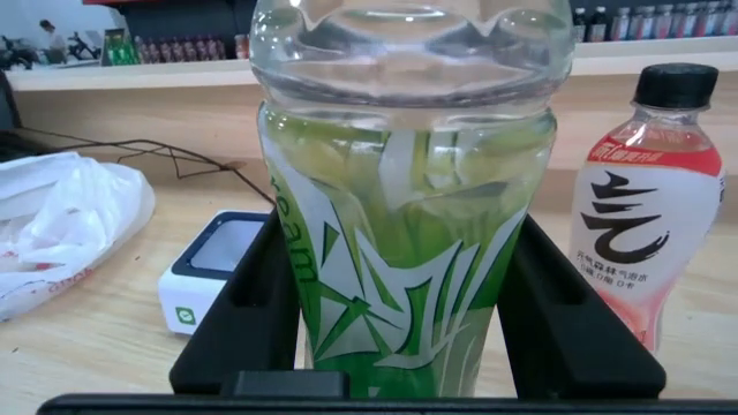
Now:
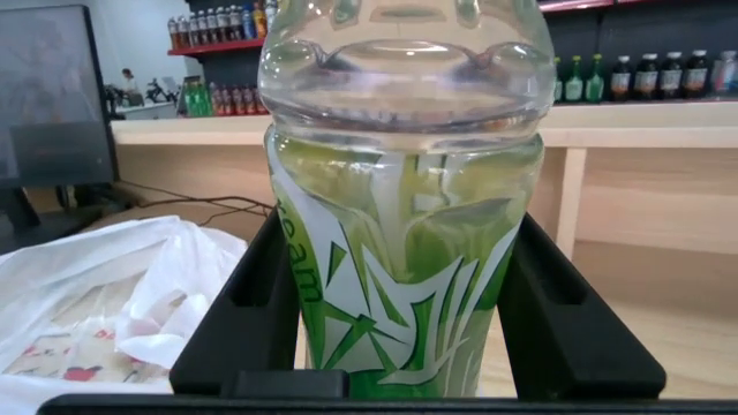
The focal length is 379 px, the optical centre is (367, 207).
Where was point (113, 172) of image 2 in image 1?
[13, 119]
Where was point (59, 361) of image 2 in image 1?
out of view
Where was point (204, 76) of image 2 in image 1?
[128, 29]
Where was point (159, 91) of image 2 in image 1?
[83, 47]
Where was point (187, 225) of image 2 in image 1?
[86, 160]
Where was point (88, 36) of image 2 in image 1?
out of view
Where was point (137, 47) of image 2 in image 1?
out of view
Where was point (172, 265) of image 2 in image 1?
[70, 192]
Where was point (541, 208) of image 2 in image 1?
hidden
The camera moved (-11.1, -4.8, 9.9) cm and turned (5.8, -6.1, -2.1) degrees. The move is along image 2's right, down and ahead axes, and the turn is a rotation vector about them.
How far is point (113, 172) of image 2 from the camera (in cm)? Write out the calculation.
In image 1: (13, 119)
Lens distortion: small
Without the rotation = (13, 119) rotated by (-5.8, 6.1, 2.1) degrees = (90, 153)
Parallax in x = 90 - 113 = -23 px
Pixels from centre = 90 - 367 = -277 px
Depth = (focal length × move right - pixels from centre × move ahead) / parallax = (379 × (-11.1) - (-277) × 9.9) / (-23) = (-4206.9 - (-2742.3)) / (-23) = -1464.6 / (-23) = 63.7 cm
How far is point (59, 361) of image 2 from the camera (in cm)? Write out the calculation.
In image 1: out of view, so can't triangulate
Depth ≈ 38.5 cm
